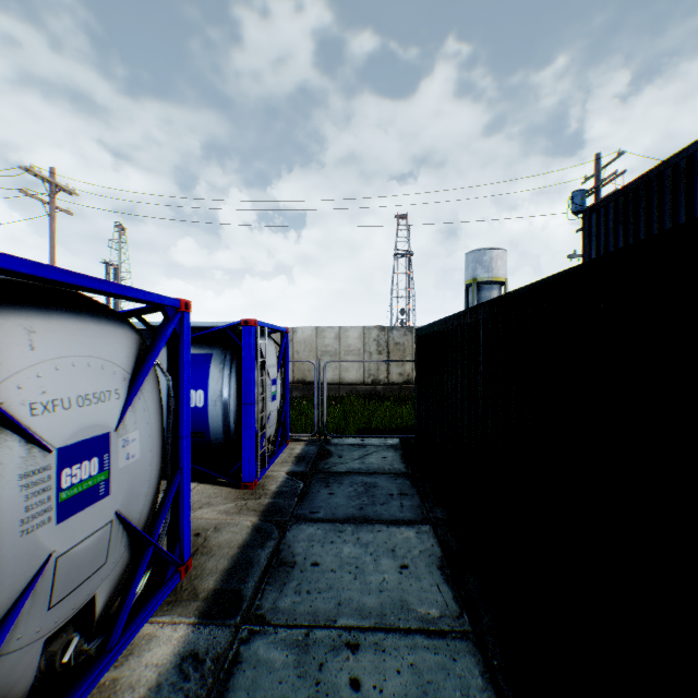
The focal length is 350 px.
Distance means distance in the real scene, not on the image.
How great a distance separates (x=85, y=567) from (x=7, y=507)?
0.88m

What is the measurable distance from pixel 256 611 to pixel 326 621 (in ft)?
2.22

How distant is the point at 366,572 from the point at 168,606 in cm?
201

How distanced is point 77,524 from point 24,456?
0.68 m

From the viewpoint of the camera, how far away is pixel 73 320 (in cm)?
258

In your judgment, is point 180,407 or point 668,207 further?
point 668,207

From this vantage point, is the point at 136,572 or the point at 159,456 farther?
the point at 159,456

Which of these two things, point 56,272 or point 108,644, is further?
point 108,644

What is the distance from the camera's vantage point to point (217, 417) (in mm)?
6227

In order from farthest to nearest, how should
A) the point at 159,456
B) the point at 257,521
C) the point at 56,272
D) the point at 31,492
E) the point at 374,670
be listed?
the point at 257,521, the point at 159,456, the point at 374,670, the point at 56,272, the point at 31,492

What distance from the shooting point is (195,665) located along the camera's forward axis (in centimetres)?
273

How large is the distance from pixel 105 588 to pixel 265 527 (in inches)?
88.3

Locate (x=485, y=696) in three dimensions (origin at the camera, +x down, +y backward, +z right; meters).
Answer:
(2.48, -2.49, 0.98)

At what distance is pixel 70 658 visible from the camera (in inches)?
97.2

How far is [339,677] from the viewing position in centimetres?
263

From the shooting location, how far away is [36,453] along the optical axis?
2.12 meters

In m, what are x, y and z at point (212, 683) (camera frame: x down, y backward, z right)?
(2.48, -2.59, -1.01)

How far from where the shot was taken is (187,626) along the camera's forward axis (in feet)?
10.2

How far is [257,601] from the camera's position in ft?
11.2

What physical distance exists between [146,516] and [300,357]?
47.9ft

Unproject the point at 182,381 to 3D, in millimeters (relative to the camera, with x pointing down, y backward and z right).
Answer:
(353, -3824, -1822)

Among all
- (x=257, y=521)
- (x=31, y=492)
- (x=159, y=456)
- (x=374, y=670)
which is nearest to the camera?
(x=31, y=492)

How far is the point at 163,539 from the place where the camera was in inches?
145
